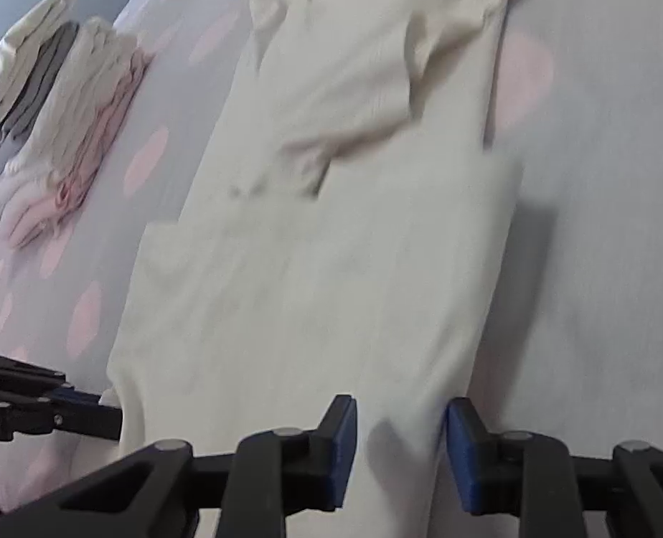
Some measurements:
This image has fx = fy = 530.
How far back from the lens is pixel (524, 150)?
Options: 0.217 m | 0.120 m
0.217 m

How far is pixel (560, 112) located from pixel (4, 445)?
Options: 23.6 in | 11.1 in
23.6 in

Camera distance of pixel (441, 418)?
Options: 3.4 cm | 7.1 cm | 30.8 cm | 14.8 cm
14.8 cm

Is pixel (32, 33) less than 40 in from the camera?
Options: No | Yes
Yes

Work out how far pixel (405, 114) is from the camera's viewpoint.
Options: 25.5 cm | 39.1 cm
25.5 cm

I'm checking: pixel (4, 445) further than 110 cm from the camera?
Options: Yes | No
No

